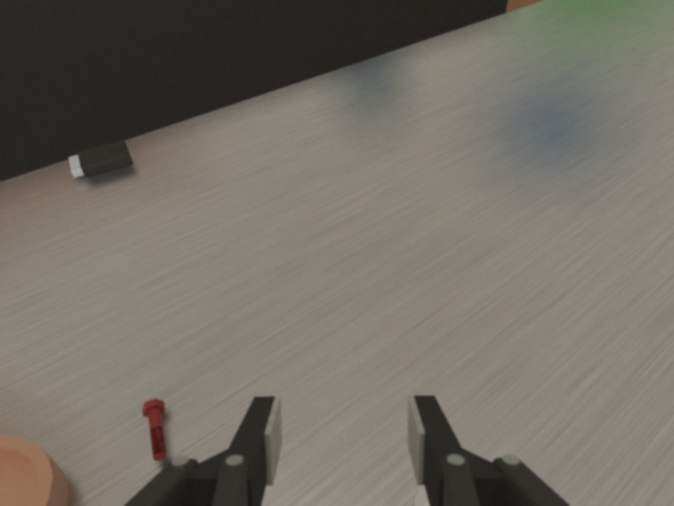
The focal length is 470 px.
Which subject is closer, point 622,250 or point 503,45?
point 622,250

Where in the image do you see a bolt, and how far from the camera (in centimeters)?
(155,427), 22.1 centimeters

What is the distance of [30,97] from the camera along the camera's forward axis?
0.557 metres

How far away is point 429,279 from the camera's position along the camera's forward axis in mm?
296

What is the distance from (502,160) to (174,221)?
27.2cm

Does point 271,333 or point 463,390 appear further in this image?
point 271,333

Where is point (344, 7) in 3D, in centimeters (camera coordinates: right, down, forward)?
(1.3, -39.8, 76.0)

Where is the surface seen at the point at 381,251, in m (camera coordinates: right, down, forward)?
(0.030, -0.001, 0.318)

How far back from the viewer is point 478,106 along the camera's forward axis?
47.1 centimetres

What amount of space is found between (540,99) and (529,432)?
1.224 ft

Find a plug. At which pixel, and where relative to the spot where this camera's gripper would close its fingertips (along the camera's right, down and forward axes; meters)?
(100, 159), offset (-0.204, -0.141, 0.224)

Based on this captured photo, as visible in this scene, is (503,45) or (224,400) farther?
(503,45)

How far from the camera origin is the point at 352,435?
0.223 metres

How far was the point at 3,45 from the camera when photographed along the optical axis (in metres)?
0.516

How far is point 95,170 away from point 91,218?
0.062m

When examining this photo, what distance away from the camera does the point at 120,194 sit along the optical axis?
0.378 meters

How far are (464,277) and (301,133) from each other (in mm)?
227

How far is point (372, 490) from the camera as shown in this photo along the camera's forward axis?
204mm

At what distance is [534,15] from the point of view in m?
0.682
